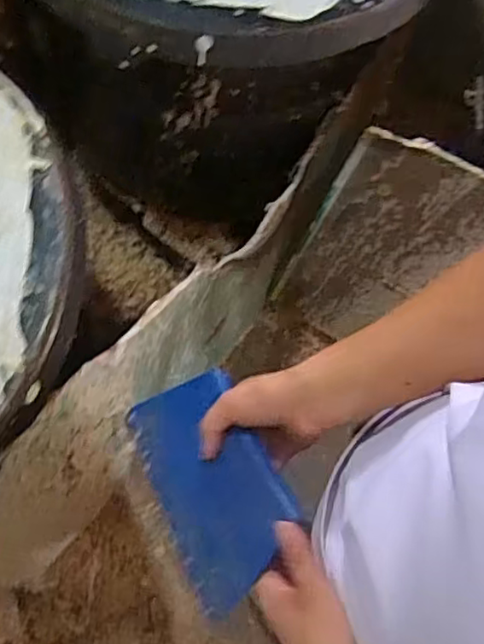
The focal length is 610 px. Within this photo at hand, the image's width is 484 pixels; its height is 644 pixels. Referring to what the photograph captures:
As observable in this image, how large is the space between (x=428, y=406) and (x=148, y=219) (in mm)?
811

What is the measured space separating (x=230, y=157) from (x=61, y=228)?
457mm

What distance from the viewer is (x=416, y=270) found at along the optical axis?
3.164 ft

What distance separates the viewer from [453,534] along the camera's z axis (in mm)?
281

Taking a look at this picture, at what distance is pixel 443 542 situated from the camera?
295 millimetres

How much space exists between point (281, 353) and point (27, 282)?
2.805 ft

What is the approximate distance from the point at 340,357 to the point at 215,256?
0.696 meters

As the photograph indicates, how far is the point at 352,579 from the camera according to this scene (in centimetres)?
40.5

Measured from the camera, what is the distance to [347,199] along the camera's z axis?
0.913 metres

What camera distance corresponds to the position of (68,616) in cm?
107.3

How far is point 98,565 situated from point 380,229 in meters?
0.754

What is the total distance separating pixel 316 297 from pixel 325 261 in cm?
11.8

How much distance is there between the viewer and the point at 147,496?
0.516 metres

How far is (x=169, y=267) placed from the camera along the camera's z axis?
3.952 ft

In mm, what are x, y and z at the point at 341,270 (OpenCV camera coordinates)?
(165, -95, 1069)

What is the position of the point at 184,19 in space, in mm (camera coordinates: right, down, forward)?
(-68, -355, 672)

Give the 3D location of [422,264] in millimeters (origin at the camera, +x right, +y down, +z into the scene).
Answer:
(265, -93, 948)

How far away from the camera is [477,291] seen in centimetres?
40.0
